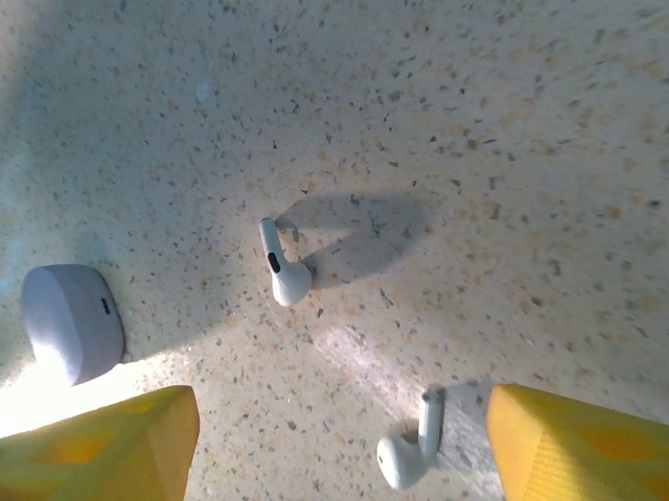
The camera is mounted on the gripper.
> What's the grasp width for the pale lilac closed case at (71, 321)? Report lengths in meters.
0.043 meters
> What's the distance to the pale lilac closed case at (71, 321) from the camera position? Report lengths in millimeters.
181 millimeters
